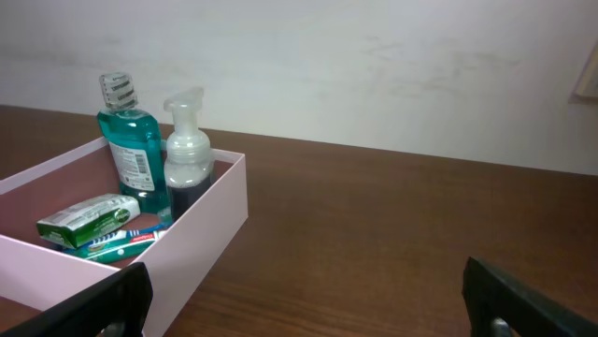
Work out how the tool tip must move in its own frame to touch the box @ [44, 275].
Left: 19.4 centimeters, down: 9.9 centimeters, forward: 10.2 centimeters
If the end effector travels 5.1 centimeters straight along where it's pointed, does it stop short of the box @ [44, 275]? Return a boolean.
True
